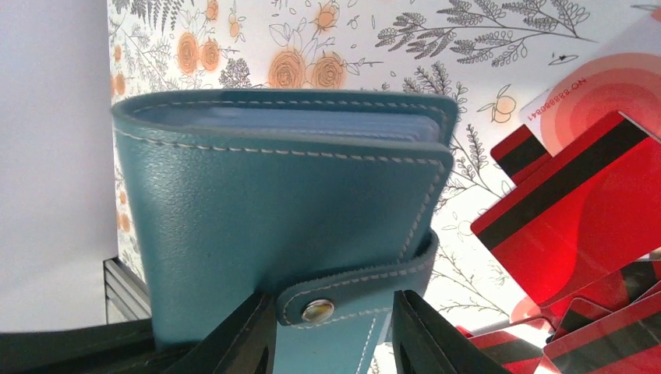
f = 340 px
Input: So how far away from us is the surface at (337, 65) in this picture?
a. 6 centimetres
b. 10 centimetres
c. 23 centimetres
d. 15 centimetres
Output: c
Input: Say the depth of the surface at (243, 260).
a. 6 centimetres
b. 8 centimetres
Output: b
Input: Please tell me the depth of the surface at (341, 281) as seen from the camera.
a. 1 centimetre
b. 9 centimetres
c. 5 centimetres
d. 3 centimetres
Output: b
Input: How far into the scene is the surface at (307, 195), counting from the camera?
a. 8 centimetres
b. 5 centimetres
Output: a
